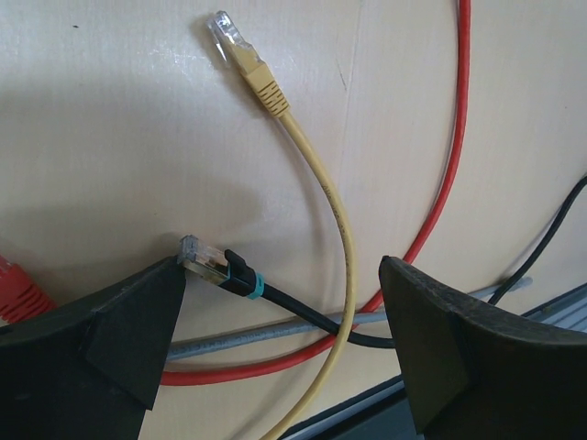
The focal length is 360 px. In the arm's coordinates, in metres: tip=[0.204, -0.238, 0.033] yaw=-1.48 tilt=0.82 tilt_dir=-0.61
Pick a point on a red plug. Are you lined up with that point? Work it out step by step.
Red plug: pixel (23, 302)
Where the gripper would land if lowered vertically: (252, 246)
Error right in the image ≈ -0.088 m
Error up in the image ≈ 0.002 m
Image right, in the arm's axes = (cos(yaw), sin(yaw)) = (cos(-1.48), sin(-1.48)) = (0.091, -0.996)
Image up, in the arm's axes = (-sin(yaw), cos(yaw)) = (0.996, 0.091)
Move = error right × image right + error up × image up = -0.088 × (0.091, -0.996) + 0.002 × (0.996, 0.091) = (-0.006, 0.088) m
Goal = tip + move = (0.204, -0.238) + (-0.006, 0.088) = (0.198, -0.150) m
Length of the move = √((-0.006)² + 0.088²) = 0.088 m
Lined up (within 0.02 m)? 0.088 ≥ 0.02, so no
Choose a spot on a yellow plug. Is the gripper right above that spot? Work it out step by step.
Yellow plug: pixel (231, 43)
Where the gripper would land if lowered vertically: (252, 246)
Error right in the image ≈ -0.009 m
Error up in the image ≈ 0.086 m
Image right, in the arm's axes = (cos(yaw), sin(yaw)) = (cos(-1.48), sin(-1.48)) = (0.091, -0.996)
Image up, in the arm's axes = (-sin(yaw), cos(yaw)) = (0.996, 0.091)
Move = error right × image right + error up × image up = -0.009 × (0.091, -0.996) + 0.086 × (0.996, 0.091) = (0.085, 0.017) m
Goal = tip + move = (0.204, -0.238) + (0.085, 0.017) = (0.289, -0.221) m
Length of the move = √(0.085² + 0.017²) = 0.087 m
Lined up (within 0.02 m)? 0.087 ≥ 0.02, so no
